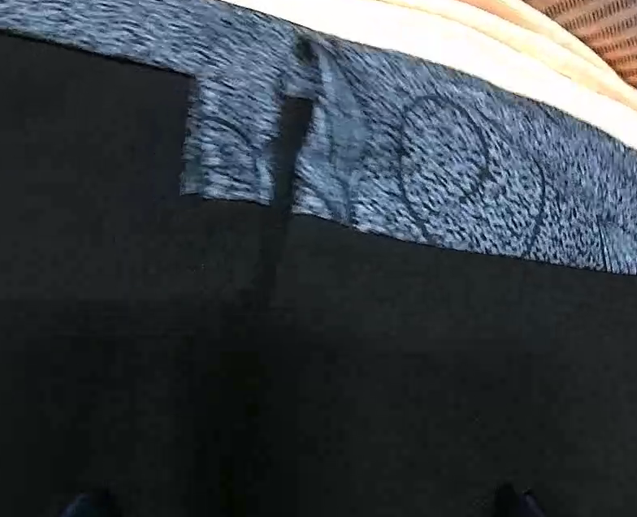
How far does the surface at (x=186, y=406) lie from the point of view of this shot in inches?
4.1 inches

Find a grey patterned waistband and give the pixel.
(x=461, y=175)

Range to the black pants near (x=55, y=321) in inches?
4.1 inches

